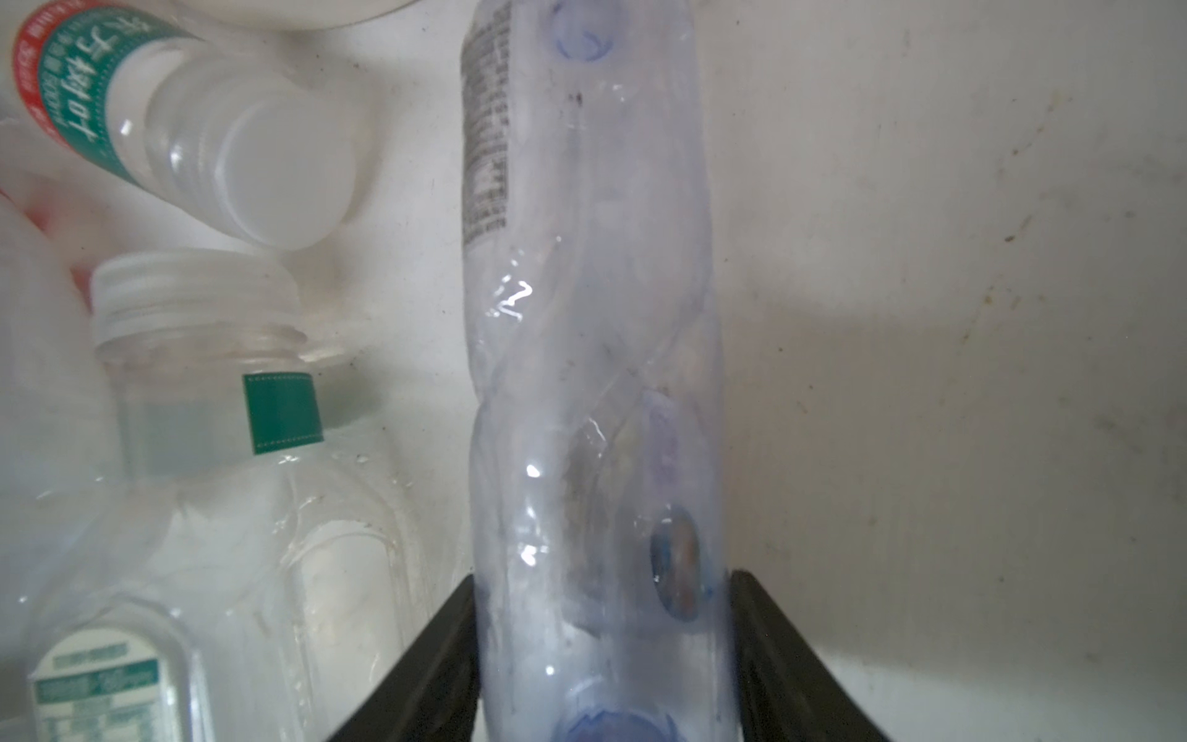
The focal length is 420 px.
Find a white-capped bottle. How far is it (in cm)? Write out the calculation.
Pixel: (170, 112)
Opposite edges: (135, 183), (208, 43)
Apparent span = √((208 - 135)² + (183 - 43)²) = 158 px
True span ≈ 3.6 cm
Depth = focal length × true span / apparent span = 420 × 3.6 / 158 = 9.6 cm
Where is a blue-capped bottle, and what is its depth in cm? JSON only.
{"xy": [578, 55], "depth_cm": 7.5}
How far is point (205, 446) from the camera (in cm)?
9.6
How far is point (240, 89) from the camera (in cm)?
9.4
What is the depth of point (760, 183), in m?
0.115
